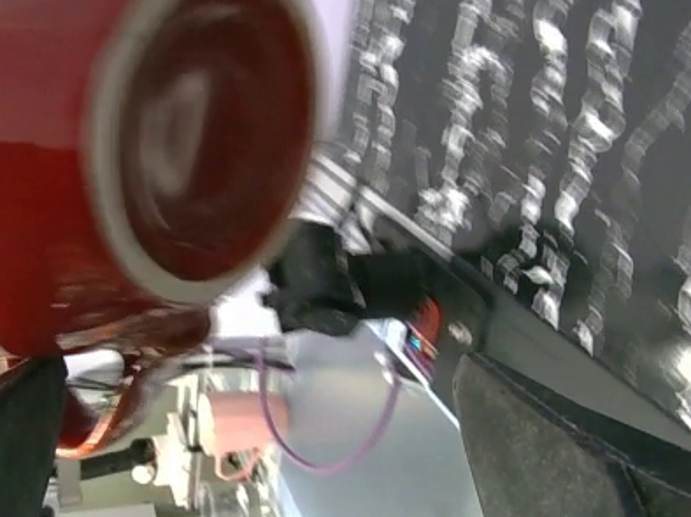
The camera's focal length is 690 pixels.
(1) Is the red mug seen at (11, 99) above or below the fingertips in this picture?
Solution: Above
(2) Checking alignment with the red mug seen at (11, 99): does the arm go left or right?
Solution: Left
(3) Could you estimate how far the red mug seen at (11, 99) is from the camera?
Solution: 0.093 m
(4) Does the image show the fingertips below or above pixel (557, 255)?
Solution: Below
